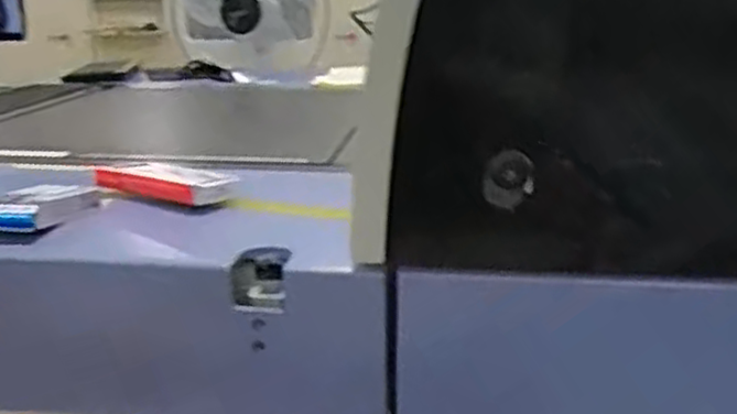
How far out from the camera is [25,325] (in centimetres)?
72.5

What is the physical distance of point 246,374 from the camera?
71.4cm

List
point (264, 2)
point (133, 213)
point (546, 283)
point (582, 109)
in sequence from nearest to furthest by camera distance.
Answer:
point (546, 283) → point (133, 213) → point (582, 109) → point (264, 2)

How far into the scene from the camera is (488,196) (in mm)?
648

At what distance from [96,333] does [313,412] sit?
20.5 cm

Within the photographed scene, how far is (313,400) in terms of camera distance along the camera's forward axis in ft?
2.369

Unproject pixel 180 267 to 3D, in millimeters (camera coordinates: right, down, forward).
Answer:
(-162, 52, 701)

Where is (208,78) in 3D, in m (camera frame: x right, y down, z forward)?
(-0.386, -0.310, 1.967)

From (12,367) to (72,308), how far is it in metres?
0.089

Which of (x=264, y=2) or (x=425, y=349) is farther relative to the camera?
(x=264, y=2)

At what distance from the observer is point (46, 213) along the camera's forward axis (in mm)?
791

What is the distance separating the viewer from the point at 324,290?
2.249 feet

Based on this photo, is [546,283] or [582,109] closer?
[546,283]

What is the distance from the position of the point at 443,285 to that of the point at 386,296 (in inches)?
1.96

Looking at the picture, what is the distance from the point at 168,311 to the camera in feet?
2.339

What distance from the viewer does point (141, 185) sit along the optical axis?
34.50 inches

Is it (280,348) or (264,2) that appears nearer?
(280,348)

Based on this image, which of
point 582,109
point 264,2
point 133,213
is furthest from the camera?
point 264,2

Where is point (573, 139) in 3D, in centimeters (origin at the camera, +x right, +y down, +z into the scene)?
(48.7, -16.1, 193.9)

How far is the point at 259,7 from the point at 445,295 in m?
1.754

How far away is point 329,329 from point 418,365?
0.084 meters

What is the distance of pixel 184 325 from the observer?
2.342 ft

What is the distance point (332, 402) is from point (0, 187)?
502 millimetres
